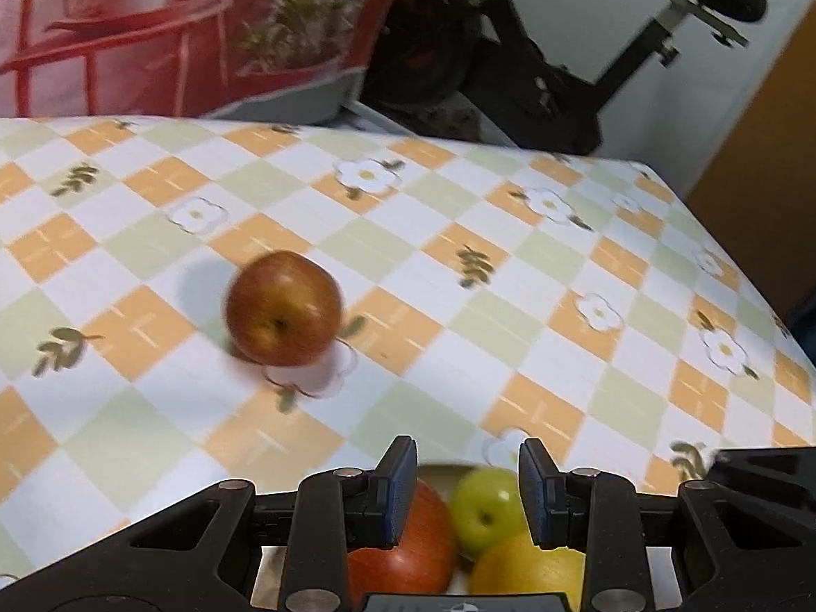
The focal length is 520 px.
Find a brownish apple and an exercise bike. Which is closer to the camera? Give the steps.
Brownish apple: pixel (285, 310), depth ≈ 25.3 cm
Exercise bike: pixel (435, 50), depth ≈ 125.1 cm
Comparison: 25.3 < 125.1
Closer to the camera: brownish apple
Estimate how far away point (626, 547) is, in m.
0.074
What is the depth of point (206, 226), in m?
0.335
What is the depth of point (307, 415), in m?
0.272
